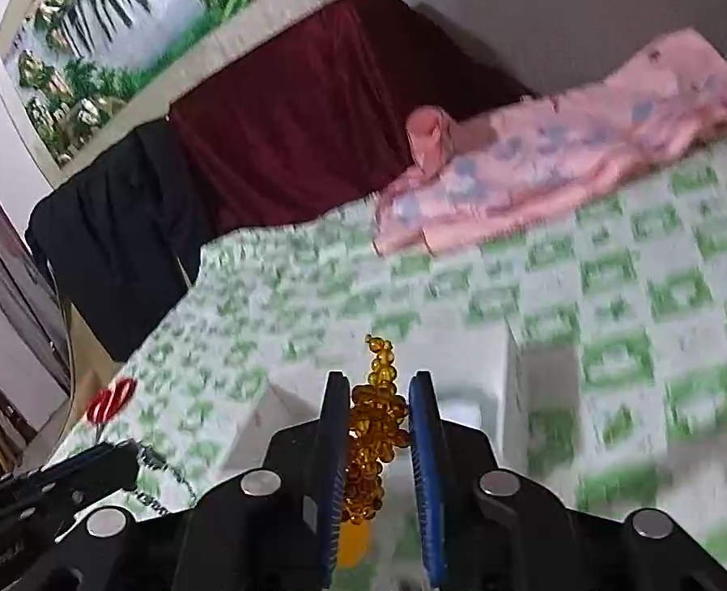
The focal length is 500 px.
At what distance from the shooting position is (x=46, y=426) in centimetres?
234.6

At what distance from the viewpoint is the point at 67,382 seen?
8.101 ft

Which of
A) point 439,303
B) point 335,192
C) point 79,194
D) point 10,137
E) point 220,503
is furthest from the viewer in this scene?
point 10,137

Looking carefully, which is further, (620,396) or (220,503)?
(620,396)

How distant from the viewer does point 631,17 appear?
0.61 meters

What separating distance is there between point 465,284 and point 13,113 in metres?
1.52

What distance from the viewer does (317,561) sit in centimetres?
6.6

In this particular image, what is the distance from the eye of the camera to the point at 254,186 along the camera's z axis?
2.630ft

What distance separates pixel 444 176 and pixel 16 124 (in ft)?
4.60

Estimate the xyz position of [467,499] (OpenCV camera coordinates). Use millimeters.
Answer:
(17, 34, 76)

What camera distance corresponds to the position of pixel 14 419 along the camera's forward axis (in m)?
2.24

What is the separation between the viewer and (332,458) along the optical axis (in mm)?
87

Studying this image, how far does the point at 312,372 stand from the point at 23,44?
1343mm

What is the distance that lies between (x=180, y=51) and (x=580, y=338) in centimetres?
94.7

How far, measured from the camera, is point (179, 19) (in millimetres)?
844

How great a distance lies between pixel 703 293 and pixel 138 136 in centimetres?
106.8

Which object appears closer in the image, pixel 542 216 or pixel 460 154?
pixel 542 216

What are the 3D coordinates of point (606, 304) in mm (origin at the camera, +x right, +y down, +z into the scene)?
(165, 7, 310)

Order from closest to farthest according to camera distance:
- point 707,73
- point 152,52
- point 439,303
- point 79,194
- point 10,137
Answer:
point 439,303 < point 707,73 < point 152,52 < point 79,194 < point 10,137

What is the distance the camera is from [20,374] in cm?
231.2

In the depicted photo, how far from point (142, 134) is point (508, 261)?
0.89 m

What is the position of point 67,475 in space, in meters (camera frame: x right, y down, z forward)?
(-0.127, 0.079, 0.177)

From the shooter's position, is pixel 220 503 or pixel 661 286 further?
pixel 661 286
